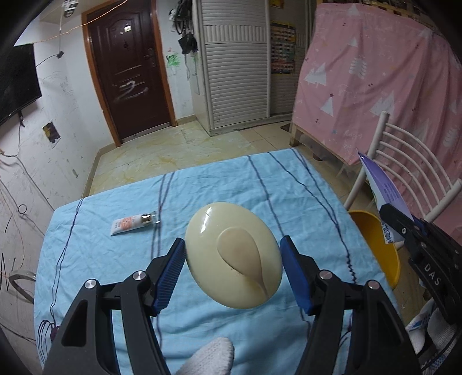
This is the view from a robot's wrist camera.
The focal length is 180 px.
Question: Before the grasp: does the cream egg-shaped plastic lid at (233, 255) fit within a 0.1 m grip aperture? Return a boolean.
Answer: True

